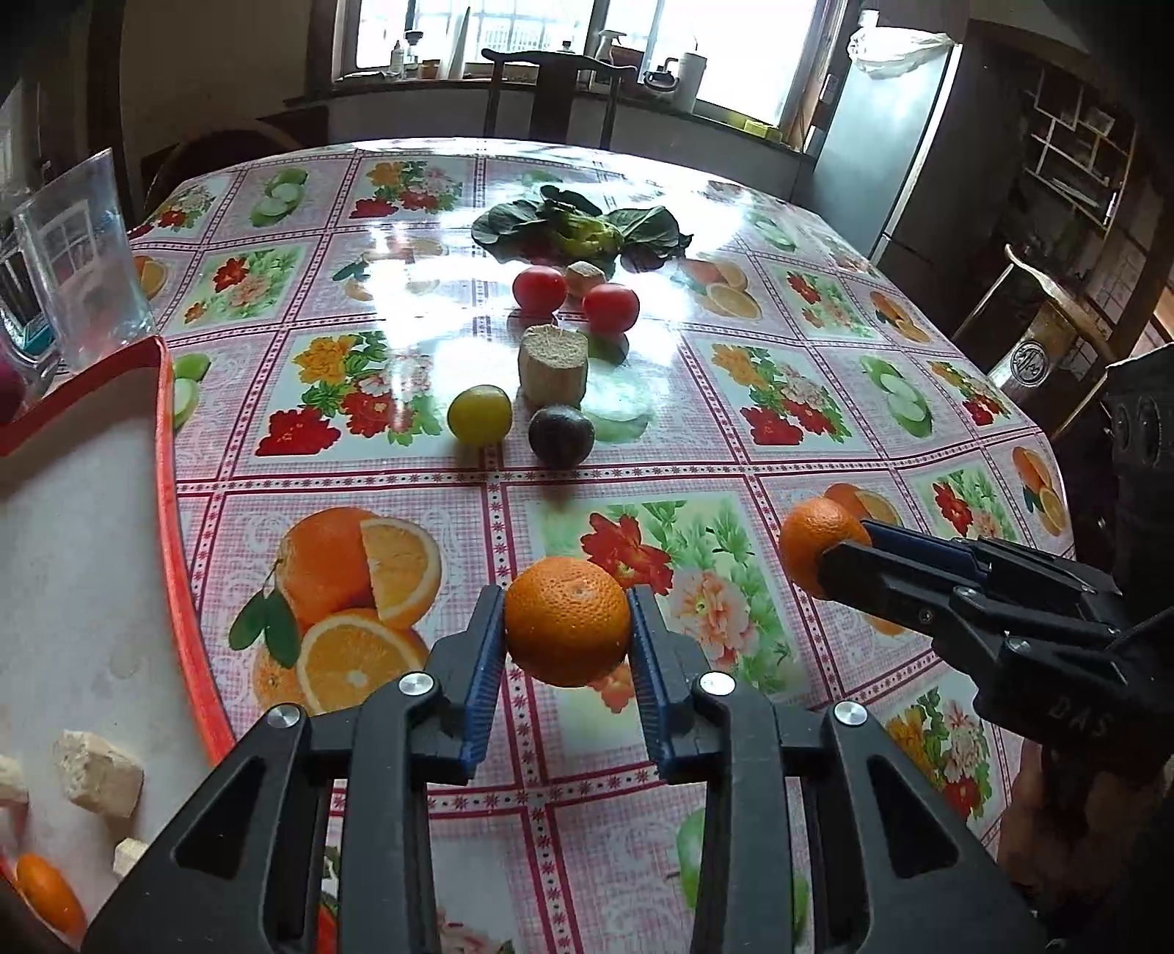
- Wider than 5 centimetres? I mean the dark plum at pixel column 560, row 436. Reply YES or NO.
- NO
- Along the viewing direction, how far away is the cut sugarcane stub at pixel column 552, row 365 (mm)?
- 195 millimetres
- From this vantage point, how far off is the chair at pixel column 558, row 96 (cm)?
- 99.3 centimetres
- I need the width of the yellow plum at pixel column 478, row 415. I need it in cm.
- 2.8 centimetres
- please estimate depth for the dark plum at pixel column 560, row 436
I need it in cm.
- 18.2 centimetres
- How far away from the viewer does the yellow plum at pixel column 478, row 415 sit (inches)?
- 7.1 inches
